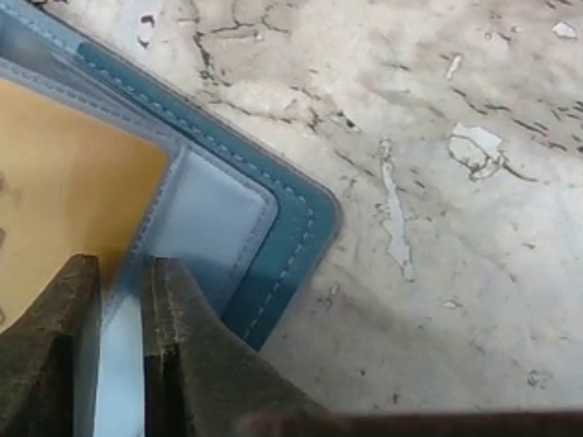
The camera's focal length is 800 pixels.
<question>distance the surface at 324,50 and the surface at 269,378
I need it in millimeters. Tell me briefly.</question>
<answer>distance from the surface at 324,50 to the surface at 269,378 is roughly 63mm</answer>
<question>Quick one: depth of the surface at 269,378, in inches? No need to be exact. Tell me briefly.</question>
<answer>The distance between the lens and the surface at 269,378 is 4in.</answer>
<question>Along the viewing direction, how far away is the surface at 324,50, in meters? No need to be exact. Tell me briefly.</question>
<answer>The camera is separated from the surface at 324,50 by 0.13m.</answer>
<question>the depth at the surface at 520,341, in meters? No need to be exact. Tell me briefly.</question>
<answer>From the viewpoint of this photo, the surface at 520,341 is 0.14m away.</answer>
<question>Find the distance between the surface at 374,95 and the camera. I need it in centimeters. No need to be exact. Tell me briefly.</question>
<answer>The surface at 374,95 appears at a camera distance of 13cm.</answer>
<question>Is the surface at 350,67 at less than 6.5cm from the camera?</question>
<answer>No.</answer>
